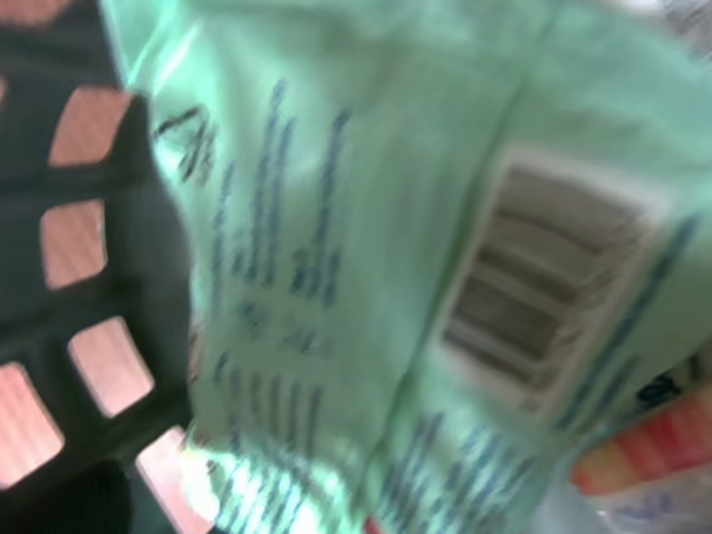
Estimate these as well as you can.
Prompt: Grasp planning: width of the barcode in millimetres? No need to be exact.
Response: 15 millimetres

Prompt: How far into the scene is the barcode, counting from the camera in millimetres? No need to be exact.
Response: 57 millimetres

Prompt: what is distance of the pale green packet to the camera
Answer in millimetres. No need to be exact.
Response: 55 millimetres

